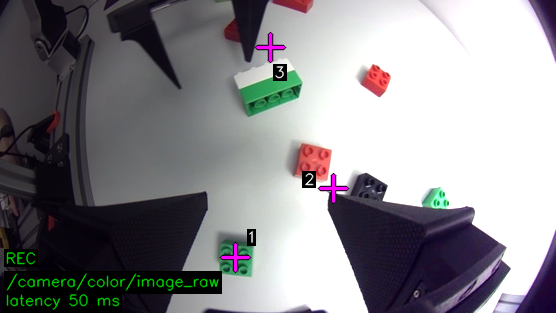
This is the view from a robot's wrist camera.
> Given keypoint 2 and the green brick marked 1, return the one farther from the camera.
keypoint 2
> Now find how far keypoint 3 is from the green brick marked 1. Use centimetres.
25.7 cm
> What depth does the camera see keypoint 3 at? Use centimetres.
24.9 cm
